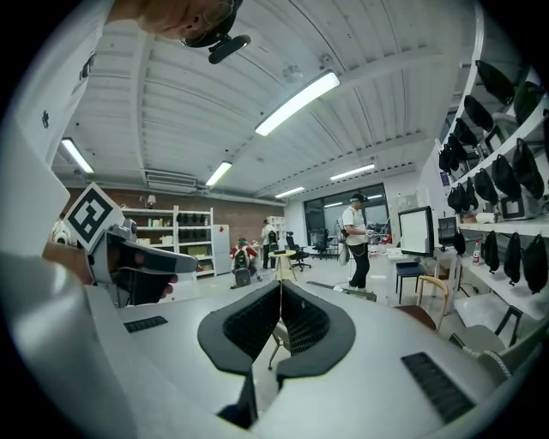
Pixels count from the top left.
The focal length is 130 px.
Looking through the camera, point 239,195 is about 4.99 m away.
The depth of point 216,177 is 2.71 m.
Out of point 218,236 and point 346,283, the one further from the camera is point 218,236.
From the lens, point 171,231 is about 2.94 m away.
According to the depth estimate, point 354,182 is 4.31 m from the camera.
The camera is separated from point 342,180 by 4.44 m.
